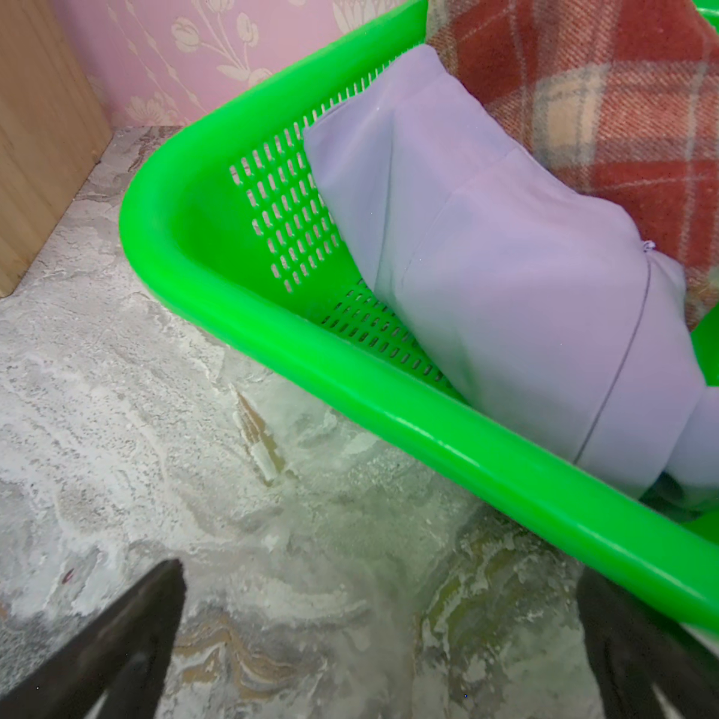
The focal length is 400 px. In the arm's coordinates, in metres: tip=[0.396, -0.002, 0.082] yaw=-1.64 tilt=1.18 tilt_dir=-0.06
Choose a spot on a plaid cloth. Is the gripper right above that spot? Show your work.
Plaid cloth: pixel (656, 115)
Spot straight below the gripper: (378, 634)
Offset right in the picture ≈ 0.125 m
Offset up in the picture ≈ 0.170 m
Picture right, in the arm's axes = (cos(yaw), sin(yaw)) = (cos(-1.64), sin(-1.64)) = (-0.069, -0.998)
Picture up, in the arm's axes = (-sin(yaw), cos(yaw)) = (0.998, -0.069)
Move = offset right × picture right + offset up × picture up = 0.125 × (-0.069, -0.998) + 0.170 × (0.998, -0.069) = (0.161, -0.136) m
Goal = tip + move = (0.396, -0.002) + (0.161, -0.136) = (0.557, -0.138) m
Length of the move = √(0.161² + (-0.136)²) = 0.211 m
Lined up (within 0.02 m)? 0.211 ≥ 0.02, so no
